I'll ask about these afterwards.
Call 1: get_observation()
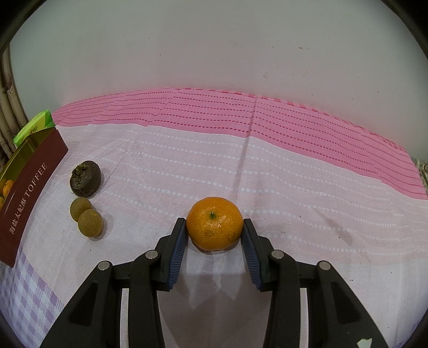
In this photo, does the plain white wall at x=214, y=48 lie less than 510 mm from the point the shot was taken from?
Yes.
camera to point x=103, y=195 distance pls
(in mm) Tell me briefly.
144 mm or so.
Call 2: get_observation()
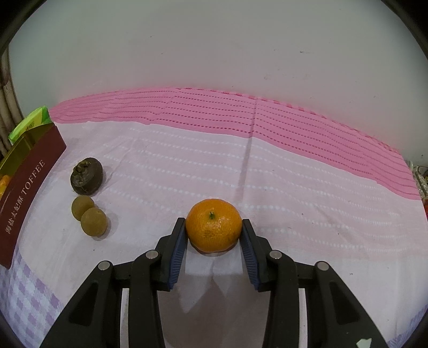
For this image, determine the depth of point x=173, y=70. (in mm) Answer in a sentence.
The depth is 280 mm.
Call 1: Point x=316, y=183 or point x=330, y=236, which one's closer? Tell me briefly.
Going with point x=330, y=236.
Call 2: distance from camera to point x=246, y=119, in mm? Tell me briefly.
Close to 235 mm.
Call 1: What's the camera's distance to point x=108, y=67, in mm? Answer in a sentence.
Point x=108, y=67 sits about 282 mm away.
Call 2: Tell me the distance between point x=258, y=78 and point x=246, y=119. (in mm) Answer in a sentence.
It comes to 109 mm.
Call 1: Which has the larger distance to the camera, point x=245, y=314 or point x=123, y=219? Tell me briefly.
Point x=123, y=219.
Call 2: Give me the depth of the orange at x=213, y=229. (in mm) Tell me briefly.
Around 99 mm.
